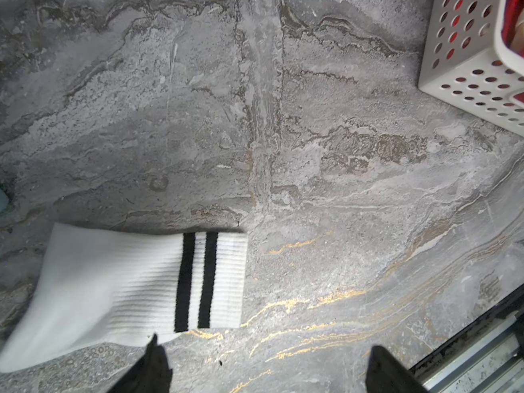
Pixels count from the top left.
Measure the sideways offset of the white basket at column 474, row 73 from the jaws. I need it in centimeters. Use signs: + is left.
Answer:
-17.2
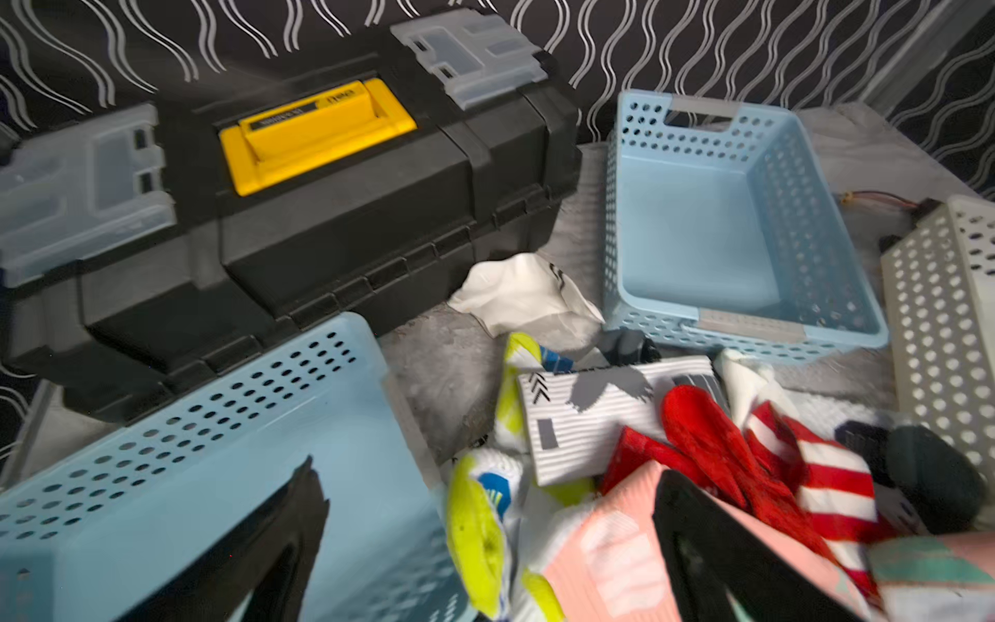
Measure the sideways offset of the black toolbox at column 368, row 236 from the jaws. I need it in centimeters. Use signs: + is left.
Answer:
8.6
